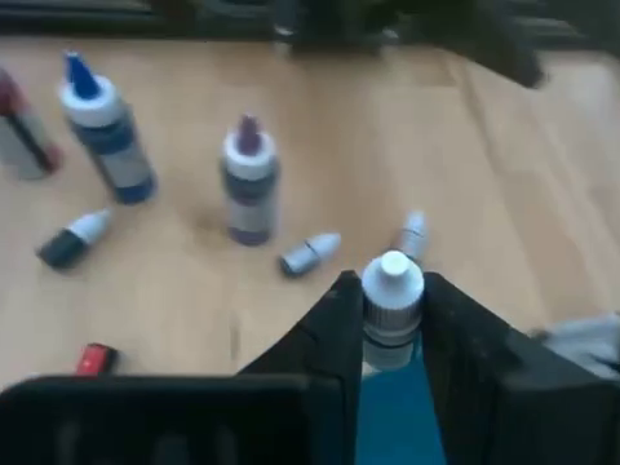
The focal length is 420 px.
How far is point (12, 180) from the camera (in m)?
0.29
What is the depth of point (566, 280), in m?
0.35
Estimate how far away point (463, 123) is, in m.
0.41
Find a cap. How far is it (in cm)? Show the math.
Position in the image: (393, 275)
Endpoints: (393, 251), (393, 345)
Size in the image = 345 - 251 = 94 px
Real size ~ 2.2 cm
Distance = focal length * real size / size in the image = 420 * 2.2 / 94 = 9.8 cm
